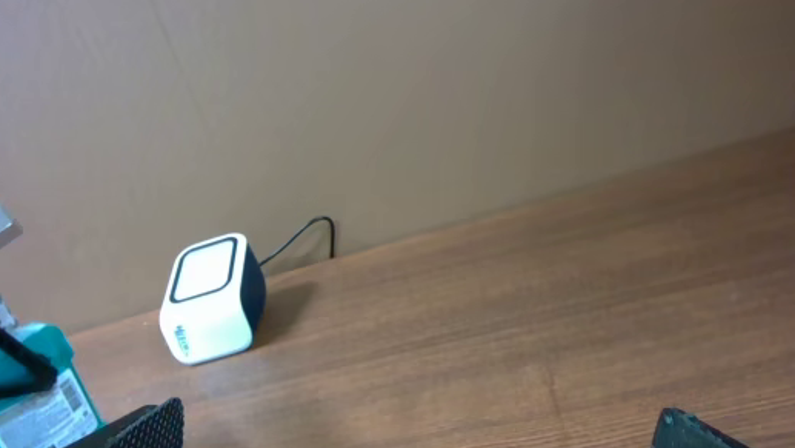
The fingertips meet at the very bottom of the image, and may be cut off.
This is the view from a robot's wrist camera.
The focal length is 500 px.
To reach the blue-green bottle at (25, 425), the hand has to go left.
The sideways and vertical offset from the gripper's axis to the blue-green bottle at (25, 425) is 273 millimeters left and 186 millimeters down.
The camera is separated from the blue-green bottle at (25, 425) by 347 millimeters.
